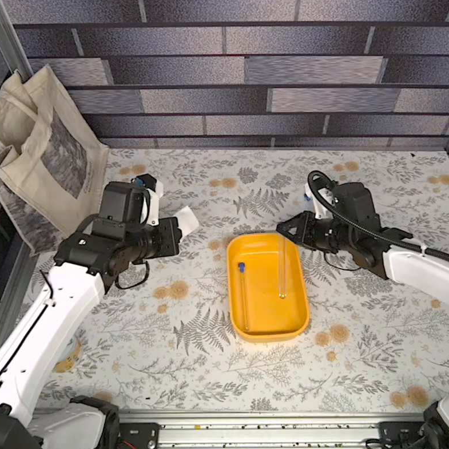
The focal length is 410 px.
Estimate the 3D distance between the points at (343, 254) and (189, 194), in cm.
43.4
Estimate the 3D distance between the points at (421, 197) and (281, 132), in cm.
42.9
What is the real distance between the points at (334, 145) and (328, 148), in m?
0.033
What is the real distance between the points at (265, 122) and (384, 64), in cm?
35.3
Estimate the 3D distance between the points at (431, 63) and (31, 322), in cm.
105.3
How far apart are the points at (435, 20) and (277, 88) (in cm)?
40.5
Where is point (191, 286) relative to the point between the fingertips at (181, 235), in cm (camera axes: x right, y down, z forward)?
0.5, 13.5, 15.0
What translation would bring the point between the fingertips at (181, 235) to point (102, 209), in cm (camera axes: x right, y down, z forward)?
-8.7, -6.1, -20.7
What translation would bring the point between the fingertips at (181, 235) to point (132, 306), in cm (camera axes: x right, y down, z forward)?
-12.4, 17.4, 12.0
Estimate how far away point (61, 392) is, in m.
0.818
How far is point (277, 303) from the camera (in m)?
0.922
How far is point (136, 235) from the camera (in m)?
0.658
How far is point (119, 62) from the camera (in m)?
1.052
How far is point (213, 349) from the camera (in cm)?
86.8
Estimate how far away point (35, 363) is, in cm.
43.7
